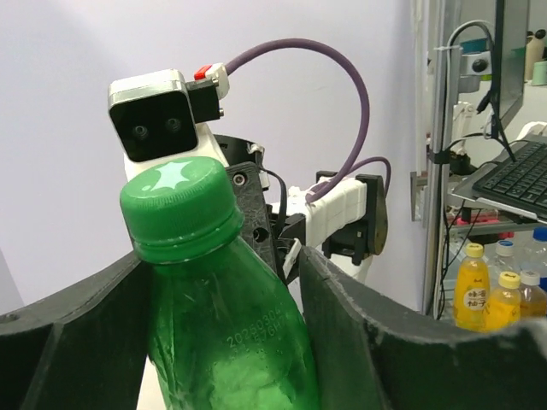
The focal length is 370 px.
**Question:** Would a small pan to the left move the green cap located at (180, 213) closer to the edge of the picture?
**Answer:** no

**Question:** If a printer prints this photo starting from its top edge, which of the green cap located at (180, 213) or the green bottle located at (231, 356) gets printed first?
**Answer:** the green cap

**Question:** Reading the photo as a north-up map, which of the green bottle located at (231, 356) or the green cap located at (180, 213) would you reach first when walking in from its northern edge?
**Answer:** the green cap

